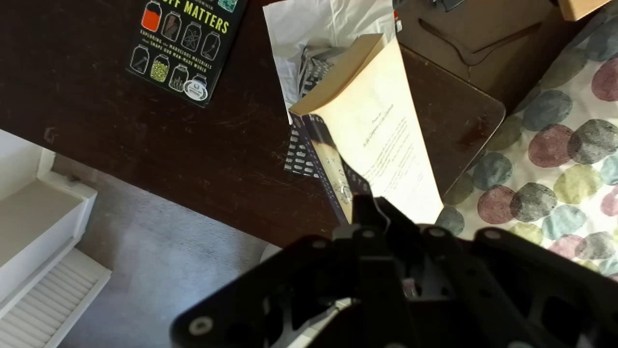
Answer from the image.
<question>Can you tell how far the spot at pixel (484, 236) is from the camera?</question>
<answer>About 12.1 cm</answer>
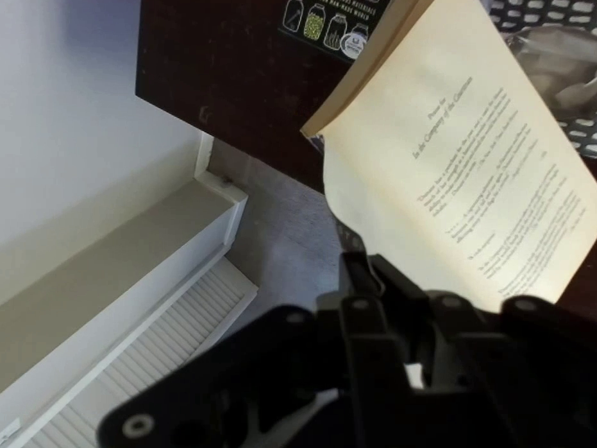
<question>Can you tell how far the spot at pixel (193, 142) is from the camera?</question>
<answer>About 176.5 cm</answer>
